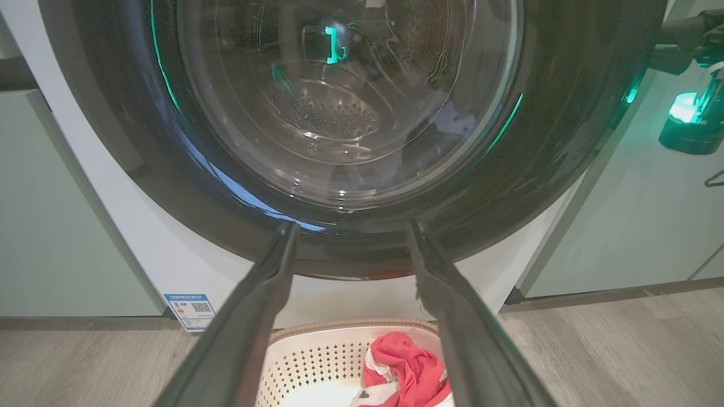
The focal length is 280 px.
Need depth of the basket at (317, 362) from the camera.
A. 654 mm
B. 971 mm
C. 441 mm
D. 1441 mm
C

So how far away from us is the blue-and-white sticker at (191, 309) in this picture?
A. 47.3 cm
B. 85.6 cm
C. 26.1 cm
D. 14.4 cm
A

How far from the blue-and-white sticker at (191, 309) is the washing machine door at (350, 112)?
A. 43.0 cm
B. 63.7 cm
A

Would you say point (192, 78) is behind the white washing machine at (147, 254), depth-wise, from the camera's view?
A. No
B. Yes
A

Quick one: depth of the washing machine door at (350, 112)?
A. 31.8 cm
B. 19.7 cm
A

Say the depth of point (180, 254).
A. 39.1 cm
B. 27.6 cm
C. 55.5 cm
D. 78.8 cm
A

